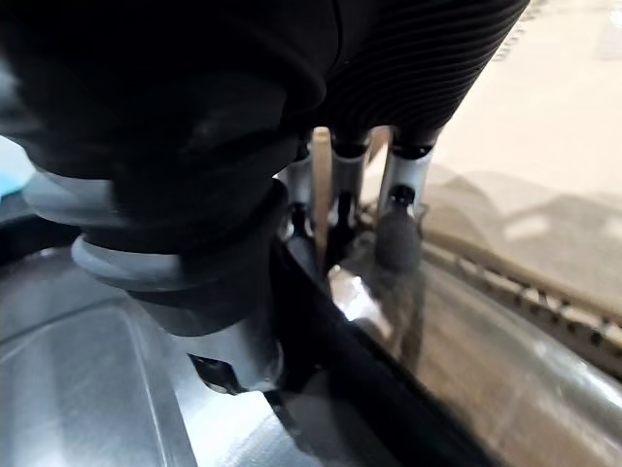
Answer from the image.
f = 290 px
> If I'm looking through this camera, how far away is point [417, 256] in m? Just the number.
0.127
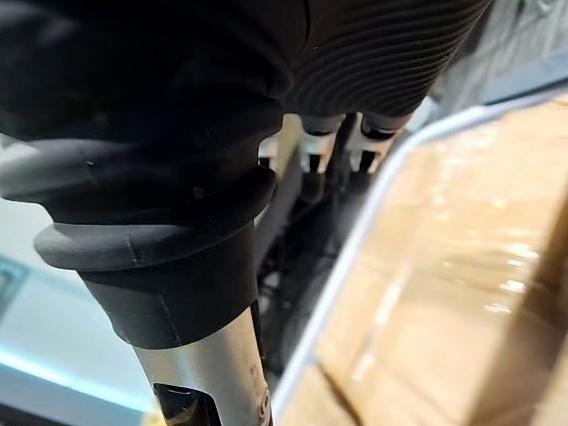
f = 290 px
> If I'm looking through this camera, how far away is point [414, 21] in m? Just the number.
0.071
